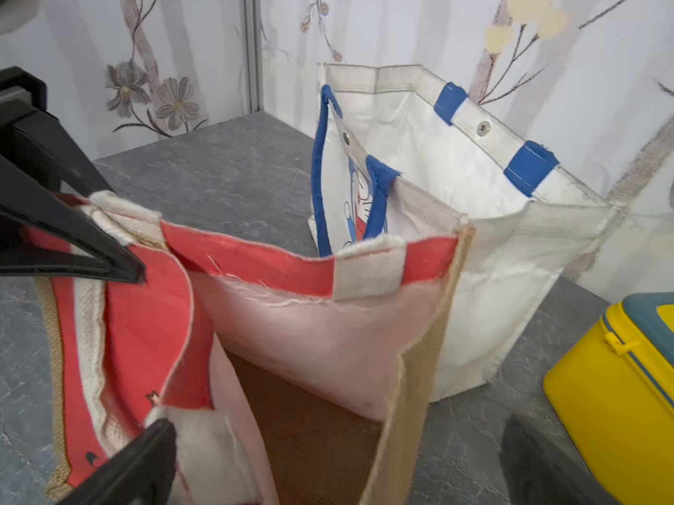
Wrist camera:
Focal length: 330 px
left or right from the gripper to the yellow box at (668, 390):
Right
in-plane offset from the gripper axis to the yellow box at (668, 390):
Right by 27.4 centimeters and down by 12.5 centimeters
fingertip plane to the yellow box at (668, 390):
13.3 centimeters
